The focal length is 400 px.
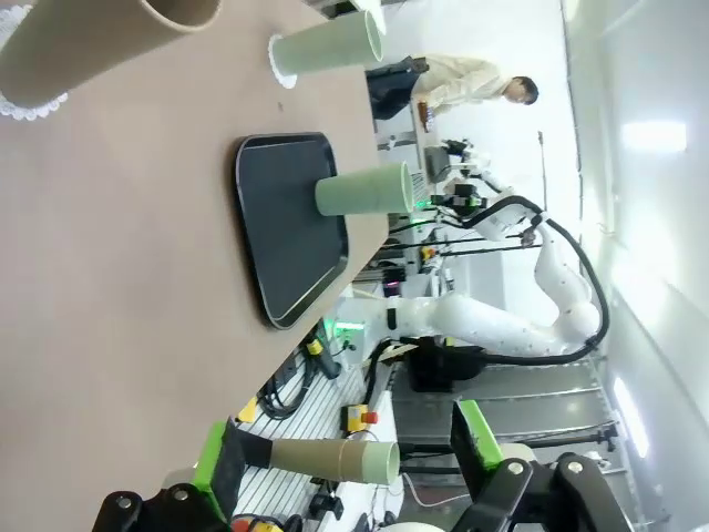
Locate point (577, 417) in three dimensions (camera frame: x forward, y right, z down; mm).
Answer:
(3289, 2219, 1397)

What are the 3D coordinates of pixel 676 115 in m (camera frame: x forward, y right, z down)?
(1.860, 2.159, -1.035)

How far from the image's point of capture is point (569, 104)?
293.8 cm

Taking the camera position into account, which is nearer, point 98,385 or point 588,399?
point 98,385

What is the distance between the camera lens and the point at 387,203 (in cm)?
64.6

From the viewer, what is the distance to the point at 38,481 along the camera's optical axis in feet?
0.62

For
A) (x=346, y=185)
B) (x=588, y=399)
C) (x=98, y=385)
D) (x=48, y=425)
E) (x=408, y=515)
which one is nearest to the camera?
(x=48, y=425)

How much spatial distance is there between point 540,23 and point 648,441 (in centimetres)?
371.6

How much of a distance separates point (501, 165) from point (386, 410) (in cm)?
265.1

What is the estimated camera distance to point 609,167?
3202 mm

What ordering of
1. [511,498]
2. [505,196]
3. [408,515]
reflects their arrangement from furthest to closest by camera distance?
[408,515] > [505,196] > [511,498]

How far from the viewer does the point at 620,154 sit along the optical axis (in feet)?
9.51

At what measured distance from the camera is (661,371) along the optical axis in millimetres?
2441

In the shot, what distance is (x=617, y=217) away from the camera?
3190 mm

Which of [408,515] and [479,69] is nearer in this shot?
[479,69]

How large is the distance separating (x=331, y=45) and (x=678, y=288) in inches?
114.53

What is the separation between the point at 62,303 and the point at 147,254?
10.0cm

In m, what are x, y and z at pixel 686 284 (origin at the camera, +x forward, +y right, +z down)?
(2.056, 2.309, 0.077)

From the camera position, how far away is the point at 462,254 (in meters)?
2.77

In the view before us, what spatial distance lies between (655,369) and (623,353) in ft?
2.40

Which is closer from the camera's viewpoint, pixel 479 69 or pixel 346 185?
pixel 346 185

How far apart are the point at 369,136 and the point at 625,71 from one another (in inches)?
112.97

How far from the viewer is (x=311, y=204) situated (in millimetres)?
674
